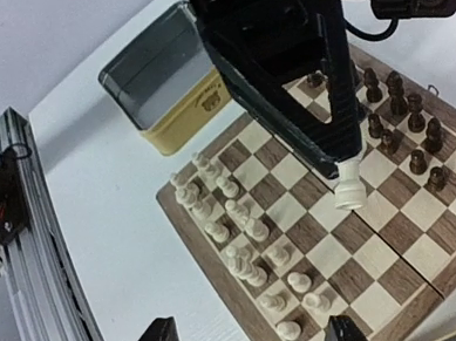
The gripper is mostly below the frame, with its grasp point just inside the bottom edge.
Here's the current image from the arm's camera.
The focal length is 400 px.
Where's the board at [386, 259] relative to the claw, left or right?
Right.
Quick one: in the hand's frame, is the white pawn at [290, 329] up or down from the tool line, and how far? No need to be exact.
Down: 20 cm.
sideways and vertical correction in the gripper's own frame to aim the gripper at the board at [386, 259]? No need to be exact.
Right: 11 cm and down: 15 cm.
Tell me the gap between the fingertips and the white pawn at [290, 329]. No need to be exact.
Approximately 24 cm.
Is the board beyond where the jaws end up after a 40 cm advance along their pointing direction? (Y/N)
N.
